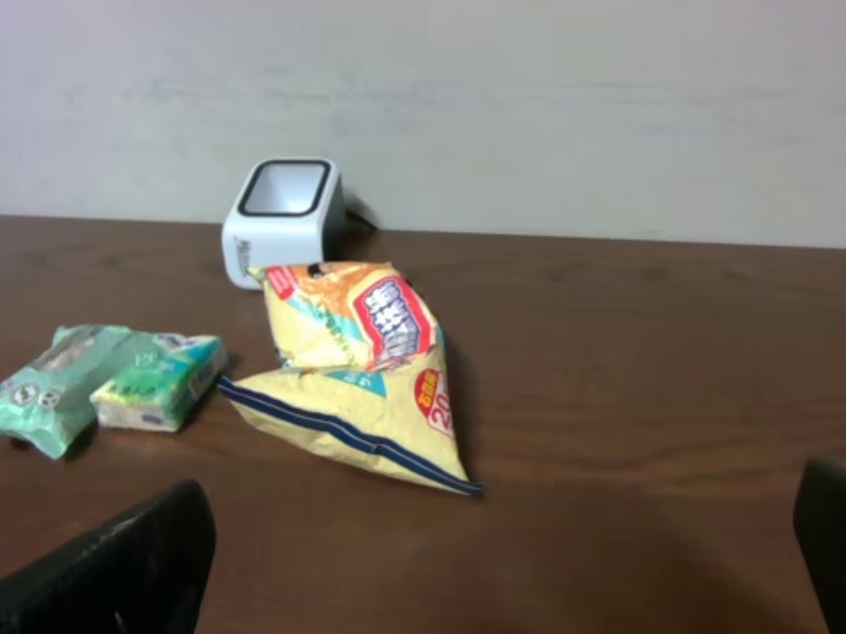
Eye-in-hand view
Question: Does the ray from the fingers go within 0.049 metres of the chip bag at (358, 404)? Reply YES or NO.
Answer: NO.

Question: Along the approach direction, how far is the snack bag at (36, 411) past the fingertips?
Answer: About 0.198 metres.

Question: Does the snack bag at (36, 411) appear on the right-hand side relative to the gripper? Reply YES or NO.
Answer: NO.

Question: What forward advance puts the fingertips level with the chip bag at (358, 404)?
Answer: About 0.162 metres.

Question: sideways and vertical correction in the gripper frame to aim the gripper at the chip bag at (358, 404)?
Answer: 0.066 metres left, 0.083 metres down.

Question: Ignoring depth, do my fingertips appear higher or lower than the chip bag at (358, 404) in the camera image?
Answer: Lower.

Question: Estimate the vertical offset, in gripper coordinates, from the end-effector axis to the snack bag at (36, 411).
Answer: 0.114 metres down.

